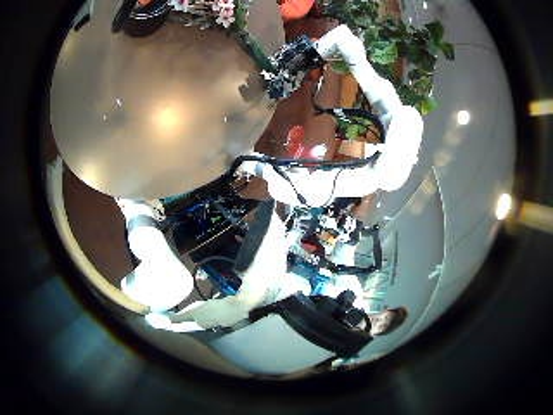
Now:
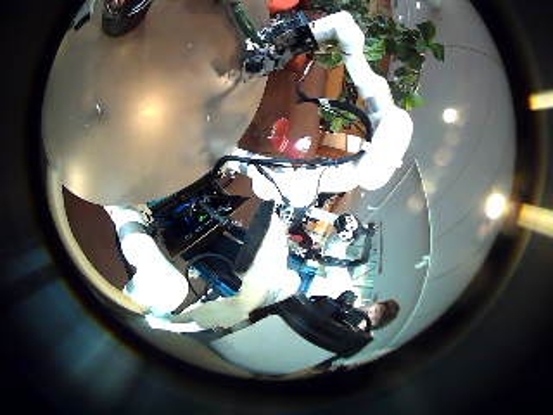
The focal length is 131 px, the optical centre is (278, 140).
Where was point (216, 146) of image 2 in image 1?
[232, 148]
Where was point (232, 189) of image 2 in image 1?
[247, 192]
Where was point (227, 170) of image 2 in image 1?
[242, 173]
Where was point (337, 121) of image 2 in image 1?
[353, 128]
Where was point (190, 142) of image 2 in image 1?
[207, 143]
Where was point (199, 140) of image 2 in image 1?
[215, 141]
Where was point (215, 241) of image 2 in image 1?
[226, 244]
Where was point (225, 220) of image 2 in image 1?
[237, 222]
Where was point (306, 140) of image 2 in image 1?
[322, 147]
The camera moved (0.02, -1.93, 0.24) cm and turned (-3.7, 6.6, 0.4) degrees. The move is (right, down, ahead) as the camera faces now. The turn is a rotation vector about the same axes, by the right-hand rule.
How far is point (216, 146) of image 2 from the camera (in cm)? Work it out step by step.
In image 1: (232, 148)
Lens distortion: small
Corrected for the turn = (232, 148) rotated by (3.7, -6.6, -0.4) degrees = (214, 140)
Parallax in y = 140 − 146 = -6 px, too small to triangulate
Estimated depth ≈ 42.2 cm
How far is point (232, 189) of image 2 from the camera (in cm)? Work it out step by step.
In image 1: (247, 192)
Lens distortion: small
Corrected for the turn = (247, 192) rotated by (3.7, -6.6, -0.4) degrees = (232, 184)
Parallax in y = 184 − 189 = -5 px, too small to triangulate
Estimated depth ≈ 174.0 cm
